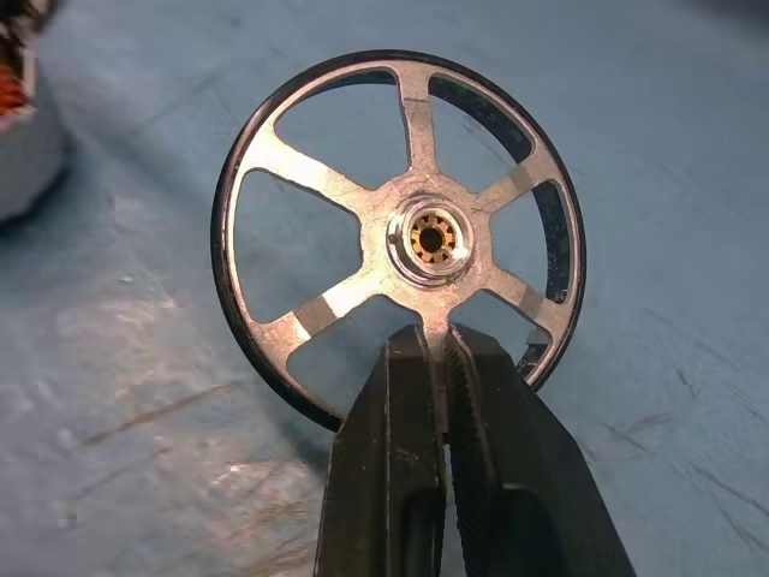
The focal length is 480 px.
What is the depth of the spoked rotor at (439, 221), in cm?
10.6
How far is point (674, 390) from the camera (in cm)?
15.1
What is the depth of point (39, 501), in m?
0.112
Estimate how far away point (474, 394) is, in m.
0.074
